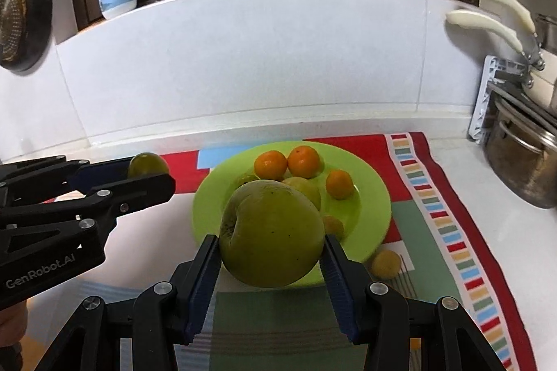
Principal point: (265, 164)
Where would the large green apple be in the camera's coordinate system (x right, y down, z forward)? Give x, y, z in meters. [0.001, 0.022, 0.091]
